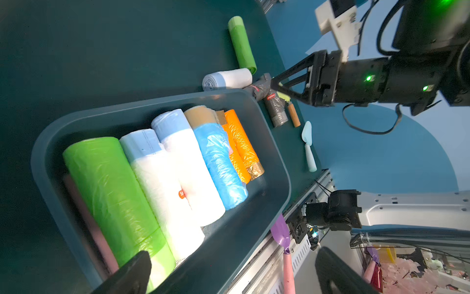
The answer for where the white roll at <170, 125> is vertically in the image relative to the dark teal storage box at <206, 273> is up.
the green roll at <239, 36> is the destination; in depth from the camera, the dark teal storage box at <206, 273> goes farther
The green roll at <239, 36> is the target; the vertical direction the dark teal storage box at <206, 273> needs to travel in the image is up.
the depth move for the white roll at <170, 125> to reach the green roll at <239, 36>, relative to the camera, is farther
